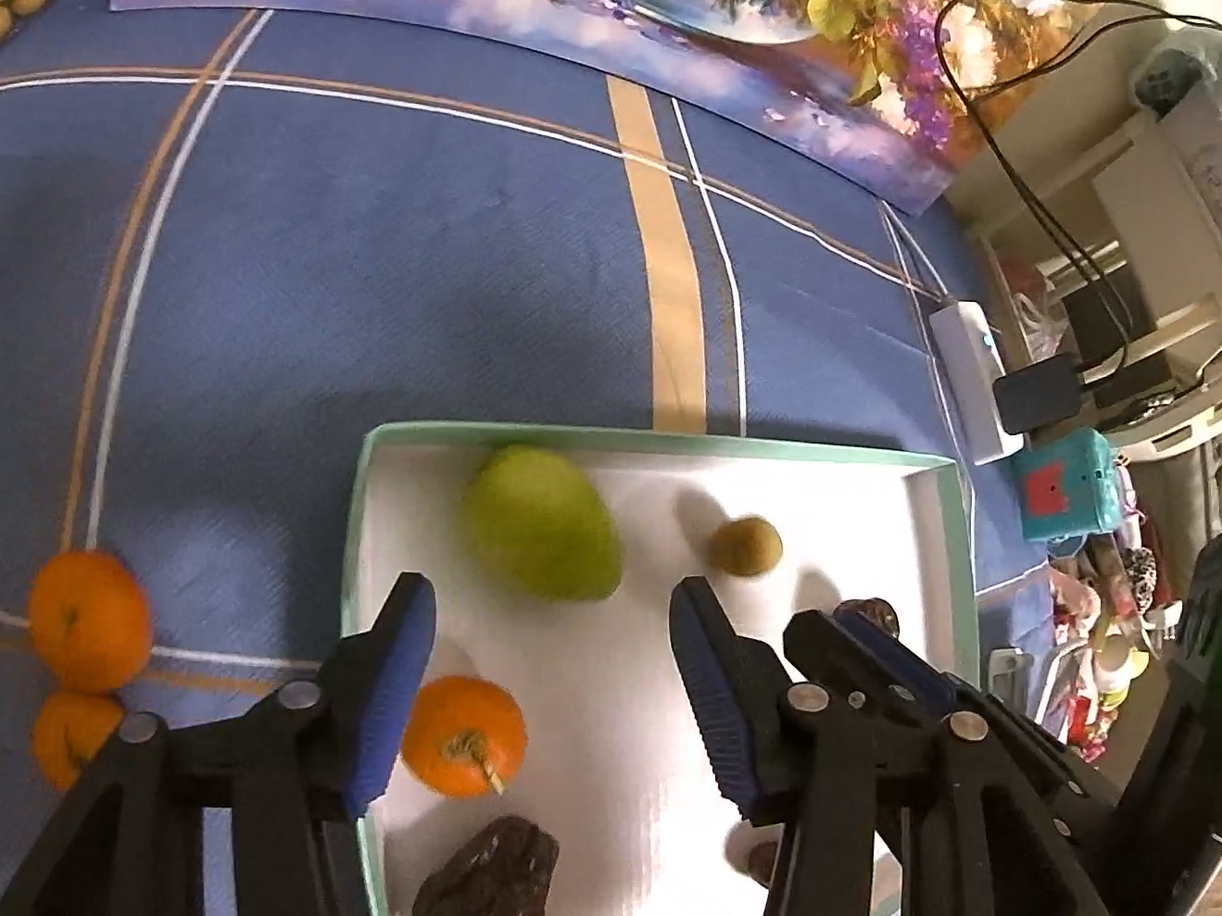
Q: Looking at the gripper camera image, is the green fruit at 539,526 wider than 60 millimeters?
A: no
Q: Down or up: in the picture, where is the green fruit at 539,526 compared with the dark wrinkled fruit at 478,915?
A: up
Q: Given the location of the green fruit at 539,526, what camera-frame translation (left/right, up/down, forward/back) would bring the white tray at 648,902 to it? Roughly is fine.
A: left: 39 millimeters / up: 149 millimeters / back: 6 millimeters
